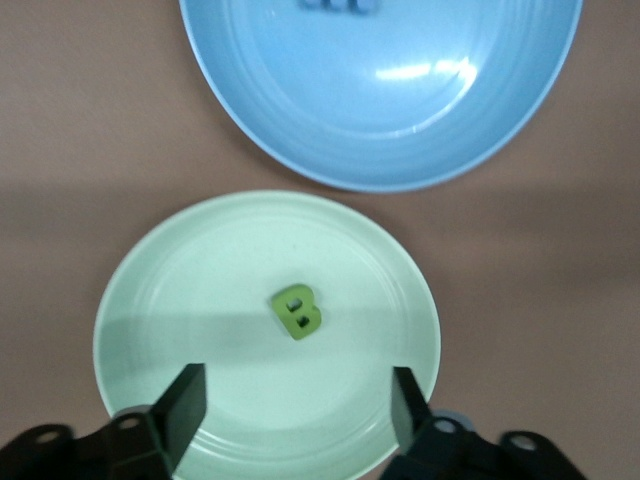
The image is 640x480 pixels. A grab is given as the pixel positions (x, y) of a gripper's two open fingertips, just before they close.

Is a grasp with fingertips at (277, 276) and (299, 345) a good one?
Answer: Yes

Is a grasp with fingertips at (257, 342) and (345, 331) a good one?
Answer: No

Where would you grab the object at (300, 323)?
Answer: [[258, 270], [321, 353]]

